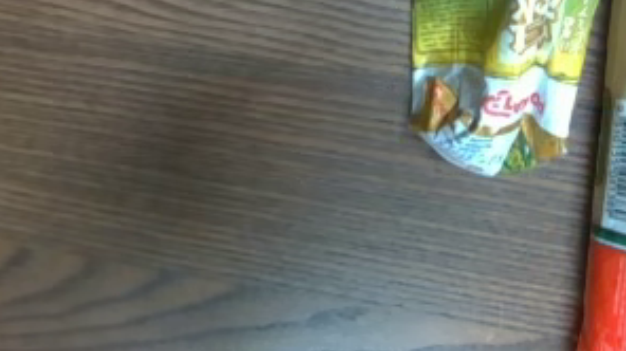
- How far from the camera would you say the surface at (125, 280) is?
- 28.3 centimeters
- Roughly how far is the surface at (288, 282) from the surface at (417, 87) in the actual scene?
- 9.3 centimeters
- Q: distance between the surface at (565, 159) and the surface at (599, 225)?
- 2.8 centimeters
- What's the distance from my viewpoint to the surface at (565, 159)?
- 26.0 centimeters
